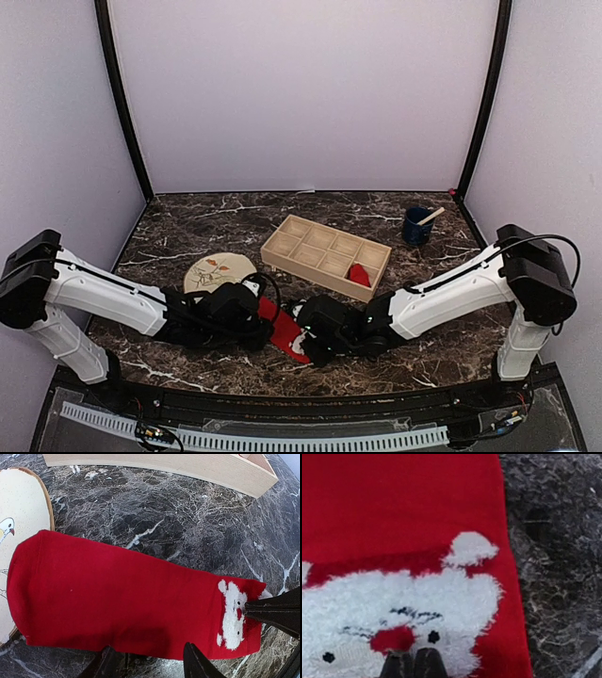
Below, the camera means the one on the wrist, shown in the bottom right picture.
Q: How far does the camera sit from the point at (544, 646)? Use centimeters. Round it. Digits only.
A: 11
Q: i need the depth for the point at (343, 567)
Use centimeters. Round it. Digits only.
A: 9
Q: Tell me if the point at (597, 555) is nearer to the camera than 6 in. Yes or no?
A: yes
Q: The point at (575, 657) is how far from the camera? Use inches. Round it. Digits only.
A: 4
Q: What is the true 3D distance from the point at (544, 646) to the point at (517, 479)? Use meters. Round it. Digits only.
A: 0.05
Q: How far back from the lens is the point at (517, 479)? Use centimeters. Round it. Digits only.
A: 11
